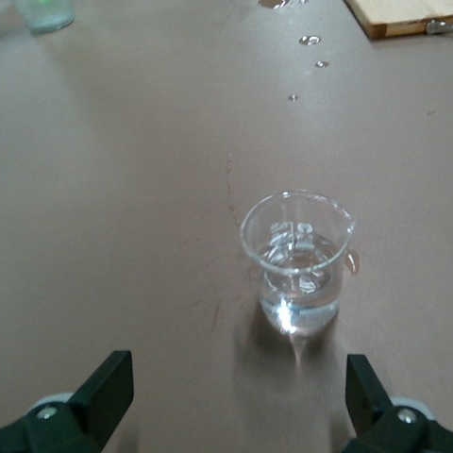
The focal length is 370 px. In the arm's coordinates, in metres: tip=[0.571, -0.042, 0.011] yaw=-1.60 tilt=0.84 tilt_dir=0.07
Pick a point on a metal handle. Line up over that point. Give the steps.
Metal handle: pixel (435, 27)
Spot straight below the gripper: (248, 374)
Error right in the picture ≈ 0.203 m
Error up in the picture ≈ 0.363 m
Picture right, in the arm's axes = (cos(yaw), sin(yaw)) = (cos(-1.60), sin(-1.60)) = (-0.029, -1.000)
Picture up, in the arm's axes = (-sin(yaw), cos(yaw)) = (1.000, -0.029)
Move = error right × picture right + error up × picture up = 0.203 × (-0.029, -1.000) + 0.363 × (1.000, -0.029) = (0.357, -0.214) m
Goal = tip + move = (0.571, -0.042) + (0.357, -0.214) = (0.928, -0.256) m
Distance to move = √(0.357² + (-0.214)²) = 0.416 m
Lined up to begin with (within 0.02 m)? 0.416 ≥ 0.02, so no
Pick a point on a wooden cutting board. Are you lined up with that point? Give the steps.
Wooden cutting board: pixel (382, 18)
Spot straight below the gripper: (248, 374)
Error right in the picture ≈ 0.149 m
Error up in the picture ≈ 0.382 m
Picture right, in the arm's axes = (cos(yaw), sin(yaw)) = (cos(-1.60), sin(-1.60)) = (-0.029, -1.000)
Picture up, in the arm's axes = (-sin(yaw), cos(yaw)) = (1.000, -0.029)
Move = error right × picture right + error up × picture up = 0.149 × (-0.029, -1.000) + 0.382 × (1.000, -0.029) = (0.378, -0.160) m
Goal = tip + move = (0.571, -0.042) + (0.378, -0.160) = (0.949, -0.202) m
Distance to move = √(0.378² + (-0.160)²) = 0.410 m
Lined up (within 0.02 m)? 0.410 ≥ 0.02, so no
